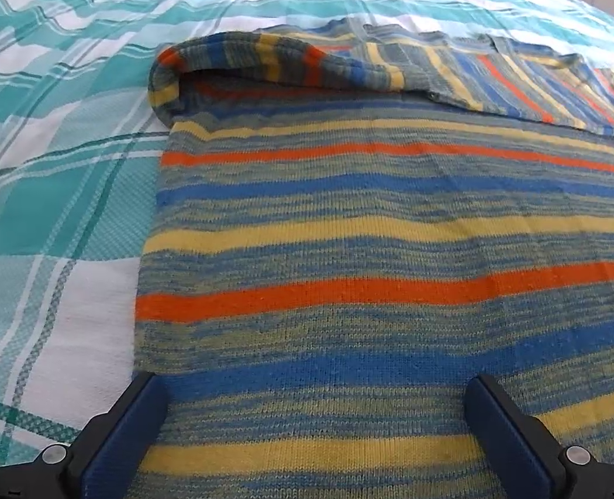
What distance separates the surface at (243, 260) from the camera (metres)? Format: JSON -> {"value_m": 0.126}
Is it the surface at (512, 306) or the surface at (266, 231) that's closer to the camera? Format: JSON -> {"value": "surface at (512, 306)"}
How far is it from the surface at (243, 260) over to the surface at (512, 306) (metres)? Format: JSON -> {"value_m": 0.095}
Tell me the distance from the camera to the surface at (279, 451). Answer in metres. Format: JSON -> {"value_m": 0.084}
